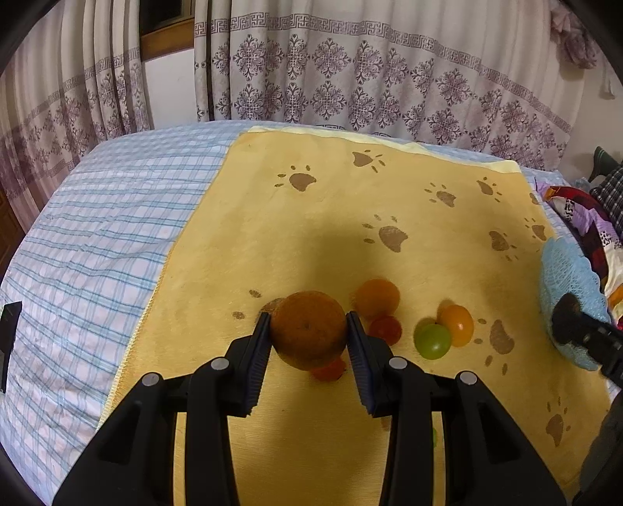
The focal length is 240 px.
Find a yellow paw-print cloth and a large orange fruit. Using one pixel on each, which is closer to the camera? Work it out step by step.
Yellow paw-print cloth: at (312, 218), depth ≈ 29.0 cm
Large orange fruit: at (308, 329), depth ≈ 9.9 cm
Compare the depths: 9.9 < 29.0
Closer to the camera: large orange fruit
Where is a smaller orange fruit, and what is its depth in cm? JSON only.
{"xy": [378, 298], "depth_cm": 20.0}
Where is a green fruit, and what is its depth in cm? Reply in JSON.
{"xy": [432, 341], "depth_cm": 17.8}
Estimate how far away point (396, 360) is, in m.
0.075
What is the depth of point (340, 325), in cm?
10.4
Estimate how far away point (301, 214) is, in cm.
29.3
